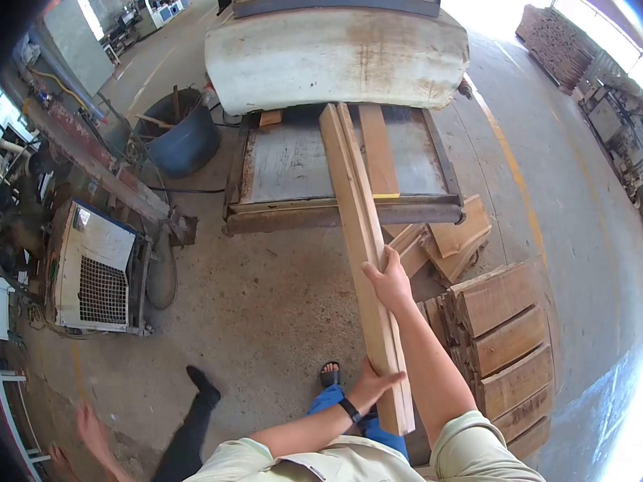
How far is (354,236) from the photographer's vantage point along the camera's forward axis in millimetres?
562

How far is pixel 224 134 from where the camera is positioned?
186.5 cm

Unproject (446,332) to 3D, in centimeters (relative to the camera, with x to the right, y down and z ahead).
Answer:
(66.5, 48.5, 113.9)

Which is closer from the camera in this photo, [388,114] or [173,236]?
[388,114]

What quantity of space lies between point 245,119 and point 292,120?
0.176 m

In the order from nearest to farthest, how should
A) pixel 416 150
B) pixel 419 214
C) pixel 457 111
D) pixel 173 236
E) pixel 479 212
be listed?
pixel 419 214, pixel 416 150, pixel 479 212, pixel 173 236, pixel 457 111

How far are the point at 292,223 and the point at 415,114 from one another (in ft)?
1.967

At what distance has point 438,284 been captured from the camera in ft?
4.397

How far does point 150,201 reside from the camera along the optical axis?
1148 millimetres

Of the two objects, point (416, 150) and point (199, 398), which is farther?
point (199, 398)

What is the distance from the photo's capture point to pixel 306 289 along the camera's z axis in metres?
1.424

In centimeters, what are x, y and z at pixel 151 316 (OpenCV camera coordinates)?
(-123.7, 51.9, 142.1)

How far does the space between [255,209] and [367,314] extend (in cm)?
42.0

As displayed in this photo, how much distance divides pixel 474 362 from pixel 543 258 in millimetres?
1239

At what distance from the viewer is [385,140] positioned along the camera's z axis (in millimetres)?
708

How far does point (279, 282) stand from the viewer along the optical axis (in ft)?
4.752

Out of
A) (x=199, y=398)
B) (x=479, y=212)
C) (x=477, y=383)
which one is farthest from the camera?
(x=479, y=212)

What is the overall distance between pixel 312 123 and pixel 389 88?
0.279 metres

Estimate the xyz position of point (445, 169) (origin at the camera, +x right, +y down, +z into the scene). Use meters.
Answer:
(0.387, -0.232, 0.687)

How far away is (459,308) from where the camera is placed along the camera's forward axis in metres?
0.983

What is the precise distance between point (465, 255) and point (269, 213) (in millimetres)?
1203

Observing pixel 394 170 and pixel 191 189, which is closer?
pixel 394 170

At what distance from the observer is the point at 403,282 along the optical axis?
17.47 inches
